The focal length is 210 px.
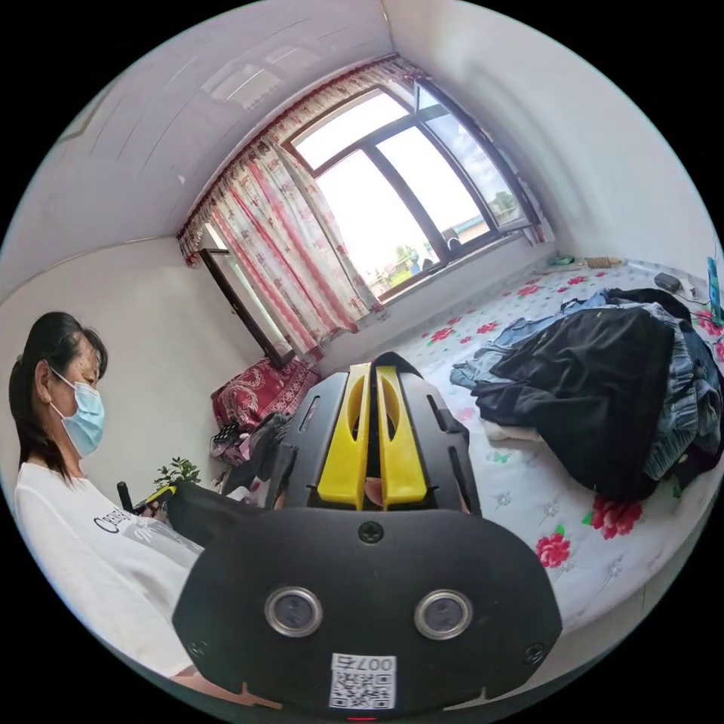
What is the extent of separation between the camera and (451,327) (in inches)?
63.80

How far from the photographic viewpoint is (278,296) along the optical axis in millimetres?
2058

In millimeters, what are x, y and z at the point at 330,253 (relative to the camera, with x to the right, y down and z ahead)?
(-330, -1126, 1844)

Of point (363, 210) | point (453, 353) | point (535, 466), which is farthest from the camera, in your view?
point (363, 210)

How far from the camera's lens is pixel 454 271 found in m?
1.715

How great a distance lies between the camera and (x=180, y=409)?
1.487 metres

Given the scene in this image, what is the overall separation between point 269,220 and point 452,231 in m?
1.878

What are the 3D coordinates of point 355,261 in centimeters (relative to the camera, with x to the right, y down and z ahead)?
(-9.7, -110.7, 199.1)

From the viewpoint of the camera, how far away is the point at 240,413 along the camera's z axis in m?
1.603

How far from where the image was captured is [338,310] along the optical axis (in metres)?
2.071

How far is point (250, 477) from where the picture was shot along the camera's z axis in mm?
1278

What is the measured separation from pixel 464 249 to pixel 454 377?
1578 mm

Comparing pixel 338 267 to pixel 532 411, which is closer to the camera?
pixel 532 411

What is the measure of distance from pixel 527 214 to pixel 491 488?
1655mm

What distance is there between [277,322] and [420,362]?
1.622 meters

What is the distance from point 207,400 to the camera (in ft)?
5.879

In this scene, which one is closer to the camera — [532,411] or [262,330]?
[532,411]

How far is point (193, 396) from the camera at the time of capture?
1661mm

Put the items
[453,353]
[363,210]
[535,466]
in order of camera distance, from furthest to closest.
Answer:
[363,210] > [453,353] > [535,466]

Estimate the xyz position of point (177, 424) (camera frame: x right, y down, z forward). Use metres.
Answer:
(-1.654, 0.478, 1.405)

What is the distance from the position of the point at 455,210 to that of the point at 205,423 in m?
3.277

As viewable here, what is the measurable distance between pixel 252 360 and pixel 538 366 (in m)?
2.803

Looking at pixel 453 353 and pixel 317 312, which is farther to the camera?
pixel 317 312
